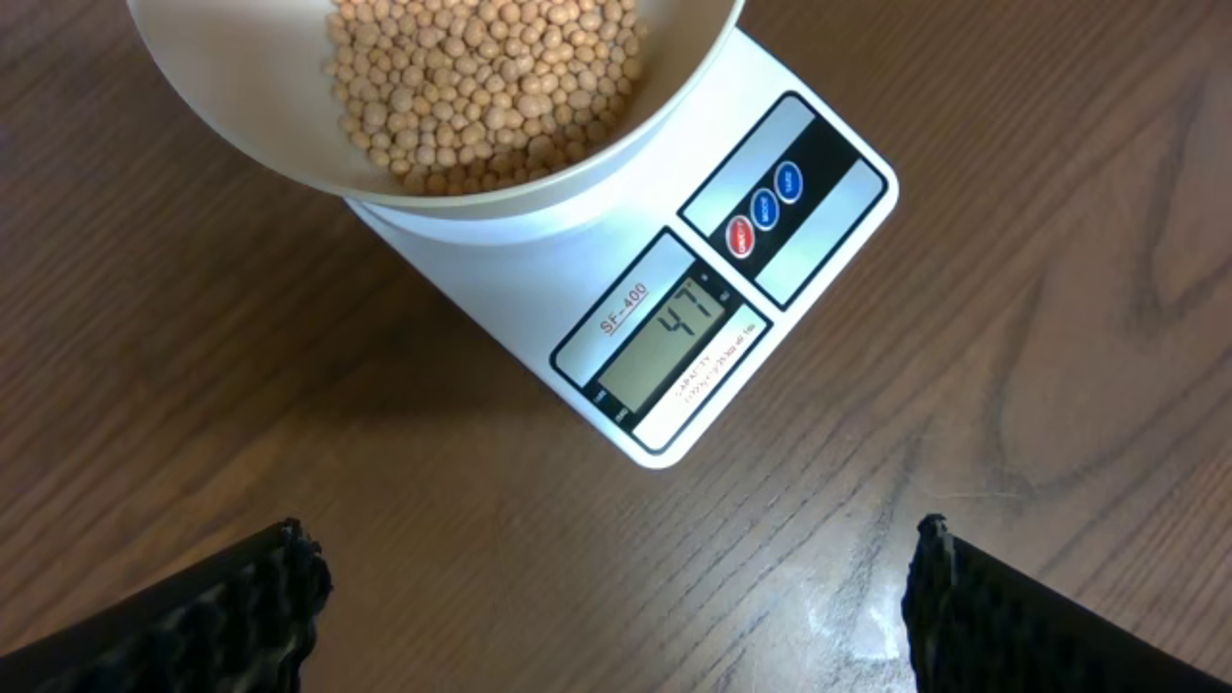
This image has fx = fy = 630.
Does the display at 690,310 measure wider than 4cm across? Yes or no?
Answer: no
The display at 690,310 — real length (cm)?
Answer: 5.2cm
I'd like the distance from the camera to the display at 690,310. I need it in cm.
Answer: 23.9cm
what is distance between the red button at 742,239 and the white scale at 643,307
I need it in cm.
Answer: 4.7cm
